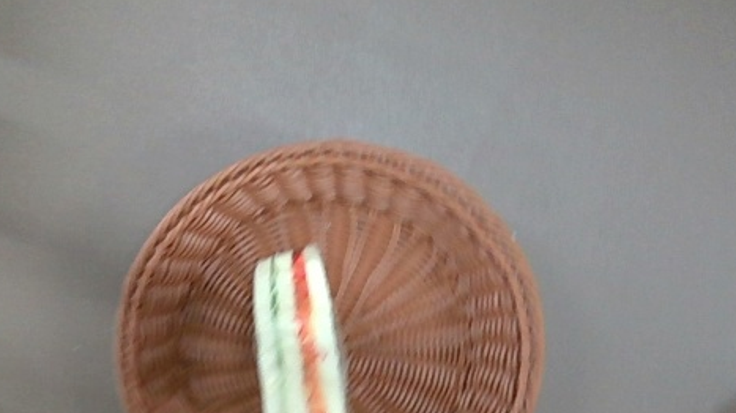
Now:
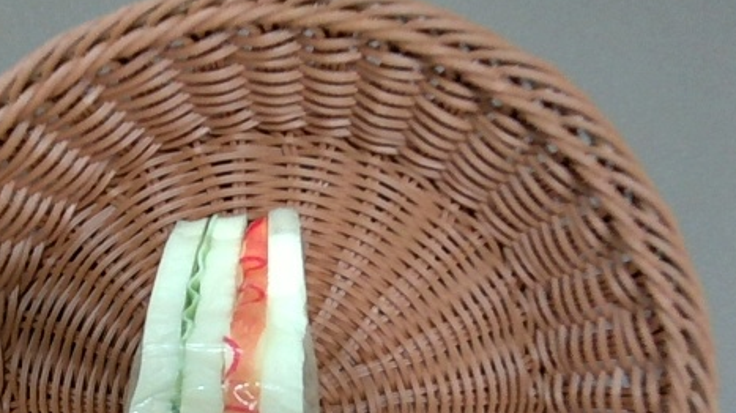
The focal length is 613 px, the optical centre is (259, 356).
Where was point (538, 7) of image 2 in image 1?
[426, 101]
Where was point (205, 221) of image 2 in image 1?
[271, 259]
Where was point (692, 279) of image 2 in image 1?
[515, 245]
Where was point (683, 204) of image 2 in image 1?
[529, 190]
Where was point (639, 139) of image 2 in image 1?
[497, 160]
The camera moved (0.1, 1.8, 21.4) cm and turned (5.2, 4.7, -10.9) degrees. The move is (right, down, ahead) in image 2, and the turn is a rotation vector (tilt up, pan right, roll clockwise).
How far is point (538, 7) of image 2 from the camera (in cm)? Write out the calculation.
In image 1: (426, 101)
Lens distortion: small
With the camera's turn undone = (426, 101) rotated by (-5.2, -4.7, 10.9) degrees = (407, 198)
Shift in y = 198 − 7 = 191 px
Pixels from centre = 198 − 356 = -158 px
Depth = (focal length × move down − pixels from centre × move ahead) ÷ shift = (613 × 1.8 − (-158) × 21.4) ÷ 191 = (1103.4 − (-3381.2)) ÷ 191 = 4484.6 ÷ 191 = 23.5 cm
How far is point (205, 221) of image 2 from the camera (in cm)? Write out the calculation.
In image 1: (271, 259)
Lens distortion: small
With the camera's turn undone = (271, 259) rotated by (-5.2, -4.7, 10.9) degrees = (234, 314)
Shift in y = 314 − 221 = 93 px
Pixels from centre = 314 − 356 = -42 px
Depth = (focal length × move down − pixels from centre × move ahead) ÷ shift = (613 × 1.8 − (-42) × 21.4) ÷ 93 = (1103.4 − (-898.8)) ÷ 93 = 2002.2 ÷ 93 = 21.5 cm
